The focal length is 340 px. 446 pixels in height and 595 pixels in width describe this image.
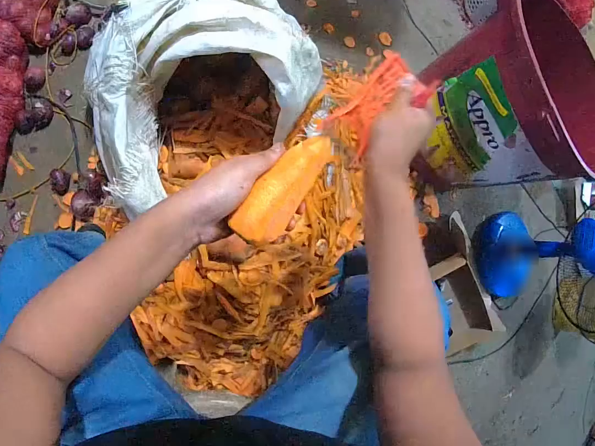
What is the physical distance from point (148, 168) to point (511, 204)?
1.162 meters

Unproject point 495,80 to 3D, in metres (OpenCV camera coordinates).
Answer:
(0.407, -0.266, 0.547)

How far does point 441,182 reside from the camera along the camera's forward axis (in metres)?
0.994

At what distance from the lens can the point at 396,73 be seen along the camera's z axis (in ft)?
1.040

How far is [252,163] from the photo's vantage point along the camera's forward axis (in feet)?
0.903

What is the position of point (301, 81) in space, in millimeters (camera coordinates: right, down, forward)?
(12, -228, 520)

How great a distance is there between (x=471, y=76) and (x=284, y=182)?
568 millimetres

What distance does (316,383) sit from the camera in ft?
1.274

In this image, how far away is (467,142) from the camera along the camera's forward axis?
0.716m

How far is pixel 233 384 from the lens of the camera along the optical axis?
2.551 feet

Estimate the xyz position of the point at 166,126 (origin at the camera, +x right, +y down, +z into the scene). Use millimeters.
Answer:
(-271, -203, 655)

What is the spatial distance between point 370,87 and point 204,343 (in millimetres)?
535

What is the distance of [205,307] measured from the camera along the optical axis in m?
0.586

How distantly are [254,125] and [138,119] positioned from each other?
9.26 inches

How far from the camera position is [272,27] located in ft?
1.461

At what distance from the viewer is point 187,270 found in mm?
587
